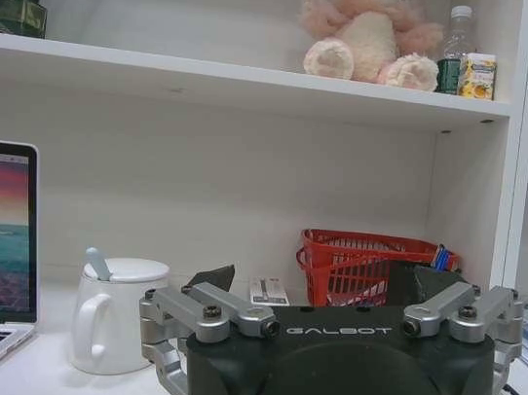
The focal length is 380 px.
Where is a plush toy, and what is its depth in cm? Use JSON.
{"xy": [375, 37], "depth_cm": 60.9}
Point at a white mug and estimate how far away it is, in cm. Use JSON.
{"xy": [104, 347], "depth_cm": 36.0}
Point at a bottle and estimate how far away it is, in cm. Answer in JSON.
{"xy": [460, 44], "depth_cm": 61.9}
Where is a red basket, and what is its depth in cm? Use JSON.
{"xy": [345, 265], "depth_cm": 56.1}
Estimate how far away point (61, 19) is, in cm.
69.1
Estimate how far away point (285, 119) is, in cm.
72.7
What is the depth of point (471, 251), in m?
0.584
